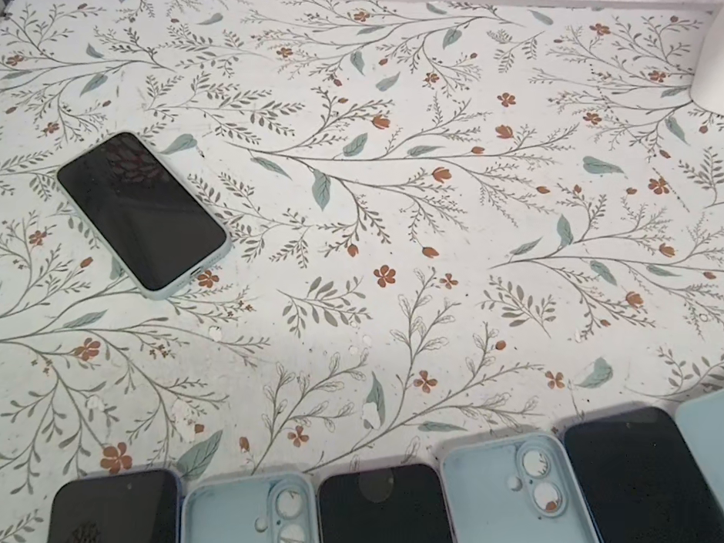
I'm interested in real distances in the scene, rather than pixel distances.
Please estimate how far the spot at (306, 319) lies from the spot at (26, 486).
Between the spot at (306, 319) and the spot at (26, 486), the distance is 19.1 cm.
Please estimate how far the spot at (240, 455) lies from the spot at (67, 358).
Between the spot at (240, 455) and the spot at (67, 358), the distance is 13.5 cm.
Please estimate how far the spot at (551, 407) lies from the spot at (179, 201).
Between the spot at (551, 407) and the spot at (179, 201), the distance is 29.7 cm.
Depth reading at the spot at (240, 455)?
From the viewpoint of this photo, the spot at (240, 455) is 30.4 cm away.
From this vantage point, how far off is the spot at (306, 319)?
The spot at (306, 319) is at a depth of 35.6 cm.
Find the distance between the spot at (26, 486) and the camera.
The range from the camera to the spot at (26, 486) is 28.9 cm.
